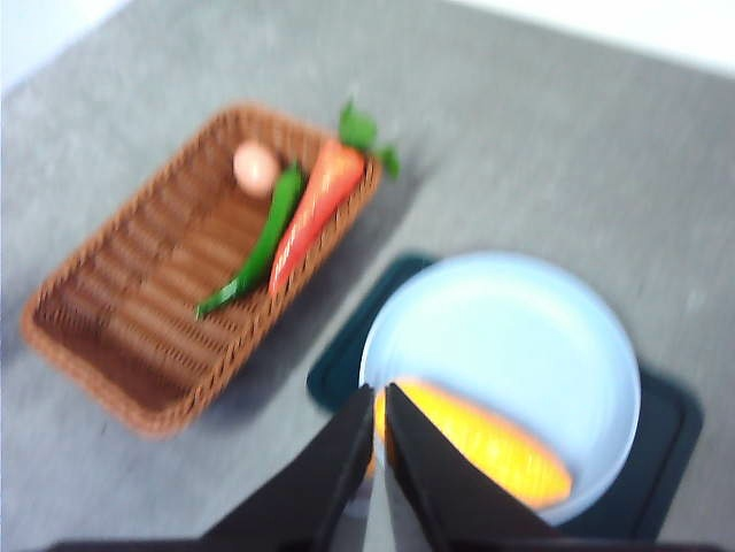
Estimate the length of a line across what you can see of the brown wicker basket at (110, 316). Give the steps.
Physical size ≈ 29.1 cm
Edges: (87, 390), (309, 126)
Size in pixels = √((309 - 87)² + (390 - 126)²) = 345 px
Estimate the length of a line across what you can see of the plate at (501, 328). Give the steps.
Physical size ≈ 20.0 cm
Edges: (406, 284), (628, 449)
Size in pixels = √((628 - 406)² + (449 - 284)²) = 277 px
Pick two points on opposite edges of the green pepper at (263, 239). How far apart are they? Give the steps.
Physical size ≈ 14.2 cm
Edges: (222, 305), (303, 177)
Size in pixels = √((303 - 222)² + (305 - 177)²) = 151 px
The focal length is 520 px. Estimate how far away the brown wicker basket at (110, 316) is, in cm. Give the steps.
Depth = focal length · physical size / size in pixels = 520 · 29.1 / 345 = 43.9 cm
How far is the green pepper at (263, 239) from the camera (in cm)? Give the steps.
Depth = focal length · physical size / size in pixels = 520 · 14.2 / 151 = 48.9 cm
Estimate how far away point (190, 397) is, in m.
0.367
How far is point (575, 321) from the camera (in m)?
0.406
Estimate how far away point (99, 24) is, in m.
0.765
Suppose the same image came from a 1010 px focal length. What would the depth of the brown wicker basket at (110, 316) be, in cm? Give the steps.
Depth = focal length · physical size / size in pixels = 1010 · 29.1 / 345 = 85.2 cm
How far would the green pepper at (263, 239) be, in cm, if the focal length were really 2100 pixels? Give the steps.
Depth = focal length · physical size / size in pixels = 2100 · 14.2 / 151 = 197.5 cm
